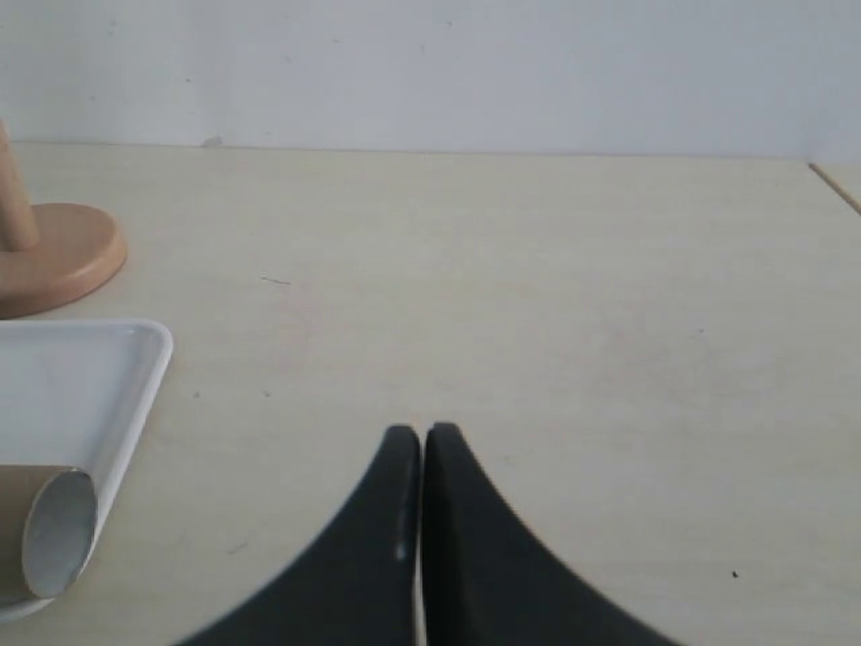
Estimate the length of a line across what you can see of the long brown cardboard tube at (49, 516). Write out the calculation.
Physical size: about 5.0 cm
Edges: (49, 466), (49, 598)
Apparent size = 598 - 466 = 132 px
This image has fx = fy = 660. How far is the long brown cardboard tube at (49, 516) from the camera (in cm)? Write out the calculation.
Depth = focal length * physical size / apparent size = 660 * 5.0 / 132 = 25.0 cm
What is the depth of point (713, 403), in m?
0.380
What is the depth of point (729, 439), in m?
0.357
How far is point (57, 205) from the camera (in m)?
0.521
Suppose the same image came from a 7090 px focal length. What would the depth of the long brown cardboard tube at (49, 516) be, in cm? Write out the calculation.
Depth = focal length * physical size / apparent size = 7090 * 5.0 / 132 = 268.6 cm
